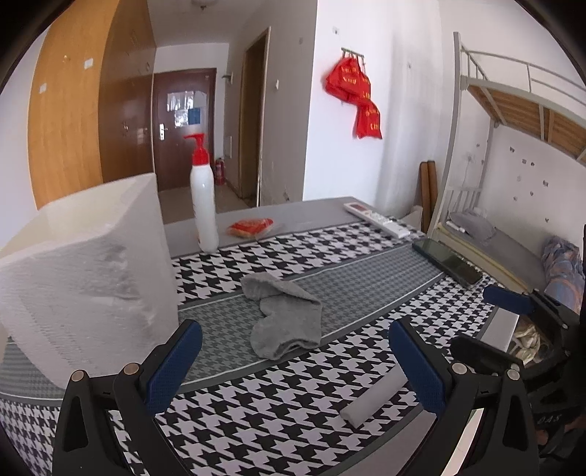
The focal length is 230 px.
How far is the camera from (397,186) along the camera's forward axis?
74.55 inches

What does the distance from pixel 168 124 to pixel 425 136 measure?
353.4cm

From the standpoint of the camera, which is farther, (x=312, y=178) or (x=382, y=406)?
(x=312, y=178)

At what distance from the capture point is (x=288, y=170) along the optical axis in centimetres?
158.2

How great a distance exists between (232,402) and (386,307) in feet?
0.739

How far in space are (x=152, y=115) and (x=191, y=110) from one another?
0.648 meters

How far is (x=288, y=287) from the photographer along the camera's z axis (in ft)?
0.916

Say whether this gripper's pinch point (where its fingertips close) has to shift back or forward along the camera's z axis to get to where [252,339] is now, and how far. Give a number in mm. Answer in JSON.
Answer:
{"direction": "forward", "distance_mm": 92}

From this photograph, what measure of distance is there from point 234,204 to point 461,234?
8.065 ft

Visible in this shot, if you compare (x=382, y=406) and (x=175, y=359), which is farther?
(x=382, y=406)

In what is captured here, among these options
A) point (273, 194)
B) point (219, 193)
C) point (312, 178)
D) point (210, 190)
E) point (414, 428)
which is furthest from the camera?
point (219, 193)

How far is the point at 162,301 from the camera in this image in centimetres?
18.0

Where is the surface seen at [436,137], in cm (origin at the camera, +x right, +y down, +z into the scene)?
(151.1, -125.5, 182.4)

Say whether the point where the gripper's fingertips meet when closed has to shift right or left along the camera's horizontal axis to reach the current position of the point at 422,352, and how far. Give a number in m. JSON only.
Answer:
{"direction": "right", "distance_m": 0.052}

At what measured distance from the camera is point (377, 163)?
64.64 inches

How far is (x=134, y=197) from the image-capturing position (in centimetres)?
13.6

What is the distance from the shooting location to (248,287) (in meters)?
0.279

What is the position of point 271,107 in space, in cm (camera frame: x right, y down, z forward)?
(-20.0, -125.0, 161.4)

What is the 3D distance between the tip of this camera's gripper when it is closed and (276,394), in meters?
0.106

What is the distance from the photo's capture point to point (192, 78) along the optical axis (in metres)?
2.455

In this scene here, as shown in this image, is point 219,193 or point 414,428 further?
point 219,193

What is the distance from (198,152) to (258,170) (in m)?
1.917

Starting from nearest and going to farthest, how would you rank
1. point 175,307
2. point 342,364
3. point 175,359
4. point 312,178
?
1. point 175,359
2. point 342,364
3. point 175,307
4. point 312,178

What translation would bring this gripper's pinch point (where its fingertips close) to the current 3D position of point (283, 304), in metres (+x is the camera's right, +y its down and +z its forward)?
(-0.014, 0.025, 0.138)

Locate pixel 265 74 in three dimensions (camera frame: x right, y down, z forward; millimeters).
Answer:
(-264, -1637, 1552)

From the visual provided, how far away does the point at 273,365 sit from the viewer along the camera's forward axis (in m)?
0.206

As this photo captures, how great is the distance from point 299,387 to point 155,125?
3.901 m
